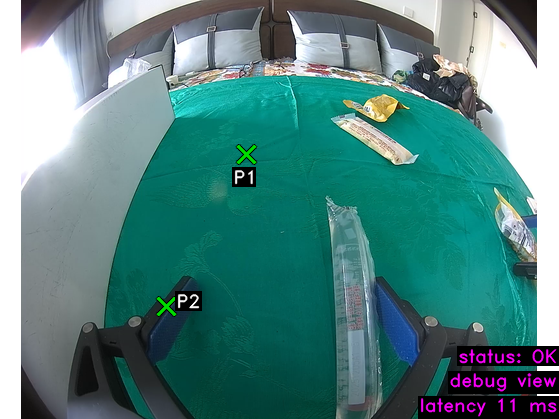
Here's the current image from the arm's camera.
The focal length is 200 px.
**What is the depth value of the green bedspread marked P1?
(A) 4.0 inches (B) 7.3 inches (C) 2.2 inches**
B

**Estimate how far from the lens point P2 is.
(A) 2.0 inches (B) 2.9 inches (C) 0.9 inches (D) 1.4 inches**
B

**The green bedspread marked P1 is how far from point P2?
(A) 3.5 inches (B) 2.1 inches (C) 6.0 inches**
C

